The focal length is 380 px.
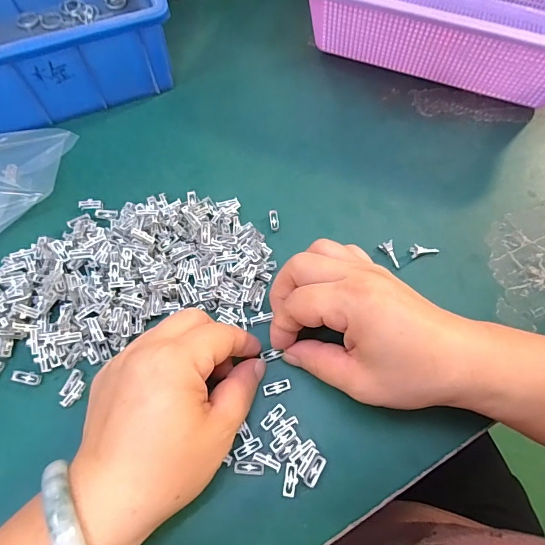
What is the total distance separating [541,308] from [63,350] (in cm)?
31.5

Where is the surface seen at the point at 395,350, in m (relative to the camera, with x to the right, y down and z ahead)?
(0.059, 0.038, 0.185)

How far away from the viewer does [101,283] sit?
24.9 cm

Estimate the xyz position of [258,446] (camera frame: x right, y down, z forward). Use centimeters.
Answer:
(-0.8, 10.0, 22.0)

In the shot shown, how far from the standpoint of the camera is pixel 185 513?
20.8 centimetres

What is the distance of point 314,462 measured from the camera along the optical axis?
216 millimetres

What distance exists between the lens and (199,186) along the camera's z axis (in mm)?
305

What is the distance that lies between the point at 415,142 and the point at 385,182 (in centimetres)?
5.0

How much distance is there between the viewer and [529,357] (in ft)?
0.627

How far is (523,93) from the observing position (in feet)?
1.054

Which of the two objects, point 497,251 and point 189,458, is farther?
point 497,251

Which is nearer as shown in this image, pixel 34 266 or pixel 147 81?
pixel 34 266

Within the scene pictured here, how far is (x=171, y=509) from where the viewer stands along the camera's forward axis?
169 millimetres

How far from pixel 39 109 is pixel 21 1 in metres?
0.156

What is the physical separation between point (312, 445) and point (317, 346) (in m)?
0.056

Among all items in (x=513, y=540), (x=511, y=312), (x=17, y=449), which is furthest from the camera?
(x=511, y=312)

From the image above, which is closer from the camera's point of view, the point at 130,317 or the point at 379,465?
the point at 379,465

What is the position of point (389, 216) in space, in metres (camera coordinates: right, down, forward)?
(0.088, -0.043, 0.292)

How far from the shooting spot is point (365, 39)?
1.108 feet

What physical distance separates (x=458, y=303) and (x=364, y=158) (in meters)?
0.136

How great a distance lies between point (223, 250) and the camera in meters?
0.269

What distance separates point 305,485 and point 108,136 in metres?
0.300

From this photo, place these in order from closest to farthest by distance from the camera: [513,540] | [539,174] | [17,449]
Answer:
[513,540]
[17,449]
[539,174]
